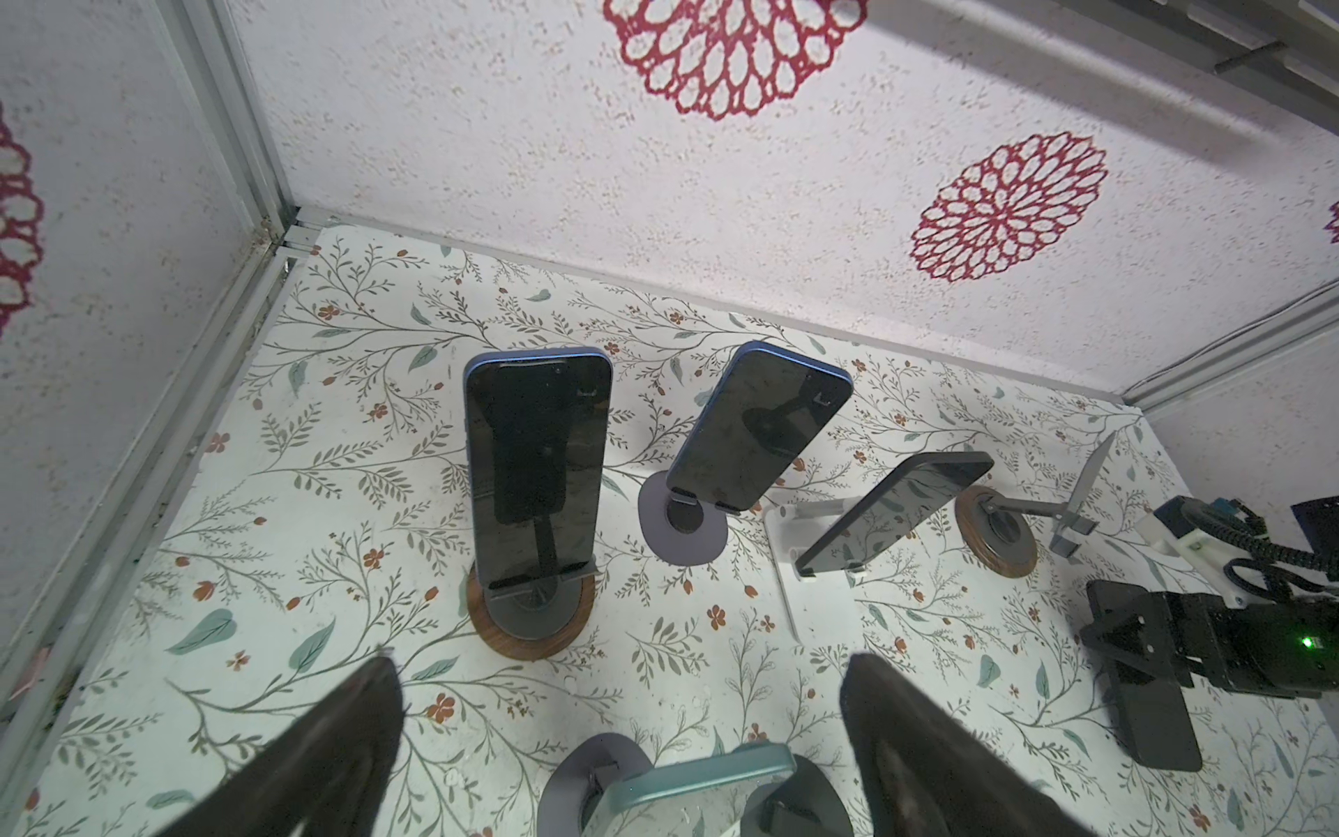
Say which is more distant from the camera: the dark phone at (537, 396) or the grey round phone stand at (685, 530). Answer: The grey round phone stand
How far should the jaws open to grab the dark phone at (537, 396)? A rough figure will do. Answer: Around 7 centimeters
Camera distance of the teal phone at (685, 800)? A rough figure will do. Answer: Around 16 centimeters
